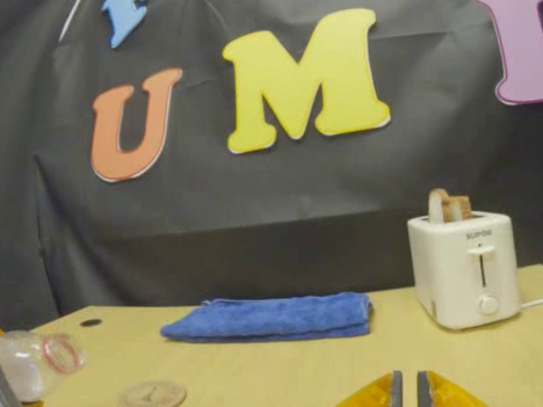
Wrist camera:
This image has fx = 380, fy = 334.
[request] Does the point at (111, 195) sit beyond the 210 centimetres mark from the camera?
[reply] no
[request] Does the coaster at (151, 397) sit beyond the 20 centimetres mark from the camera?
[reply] yes
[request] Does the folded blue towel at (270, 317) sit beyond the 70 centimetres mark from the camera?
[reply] no
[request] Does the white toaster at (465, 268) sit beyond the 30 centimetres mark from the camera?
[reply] yes
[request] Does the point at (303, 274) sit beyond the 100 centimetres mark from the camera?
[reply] no
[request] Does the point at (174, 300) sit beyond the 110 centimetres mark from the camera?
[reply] no
